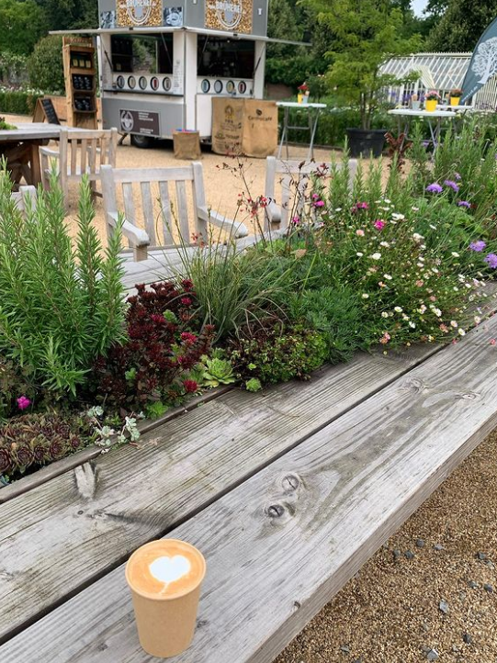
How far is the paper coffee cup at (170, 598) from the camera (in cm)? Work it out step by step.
Edges: (164, 538), (164, 658)
Real span ≈ 16.0 cm
Span in pixels = 658 − 538 = 120 px
Focal length ≈ 580 px
Depth = focal length × real span ÷ span in pixels = 580 × 16.0 ÷ 120 = 77.3 cm
